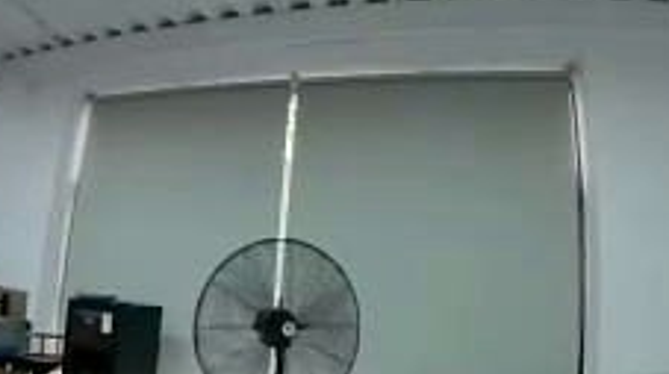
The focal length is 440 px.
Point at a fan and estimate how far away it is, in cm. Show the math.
Pixel: (278, 313)
Opposite edges: (195, 328), (358, 328)
Size in pixels = 358 - 195 = 163 px
True size: about 73.4 cm
Depth = focal length * true size / size in pixels = 440 * 73.4 / 163 = 198.1 cm
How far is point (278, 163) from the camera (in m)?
2.82
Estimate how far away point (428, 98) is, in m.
2.68
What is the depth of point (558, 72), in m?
2.48
